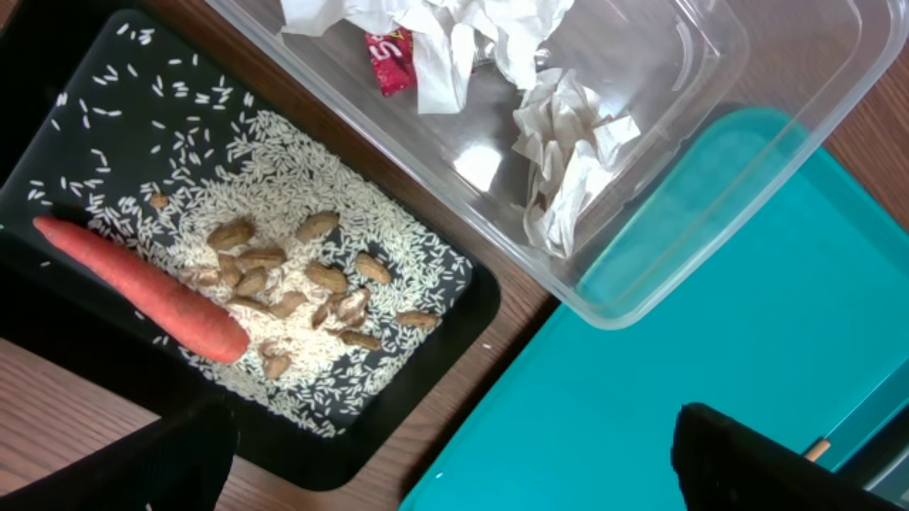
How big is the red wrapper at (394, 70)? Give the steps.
Real span ≈ 2.6 cm
Edges: (389, 36), (398, 91)
Apparent span = √((398 − 389)² + (91 − 36)²) = 56 px
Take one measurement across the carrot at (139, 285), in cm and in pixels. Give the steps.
Real span ≈ 2.3 cm
Edges: (130, 300), (152, 265)
Apparent span = √((152 − 130)² + (300 − 265)²) = 41 px
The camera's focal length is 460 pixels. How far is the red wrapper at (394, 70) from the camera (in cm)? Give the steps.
Depth = focal length × real span ÷ apparent span = 460 × 2.6 ÷ 56 = 21.4 cm
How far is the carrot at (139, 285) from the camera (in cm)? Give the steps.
Depth = focal length × real span ÷ apparent span = 460 × 2.3 ÷ 41 = 25.8 cm
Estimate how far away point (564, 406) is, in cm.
34.9
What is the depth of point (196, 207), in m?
0.269
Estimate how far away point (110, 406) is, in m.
0.303
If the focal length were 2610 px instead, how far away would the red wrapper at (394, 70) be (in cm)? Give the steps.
Depth = focal length × real span ÷ apparent span = 2610 × 2.6 ÷ 56 = 121.2 cm
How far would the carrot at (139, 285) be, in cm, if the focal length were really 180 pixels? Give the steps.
Depth = focal length × real span ÷ apparent span = 180 × 2.3 ÷ 41 = 10.1 cm
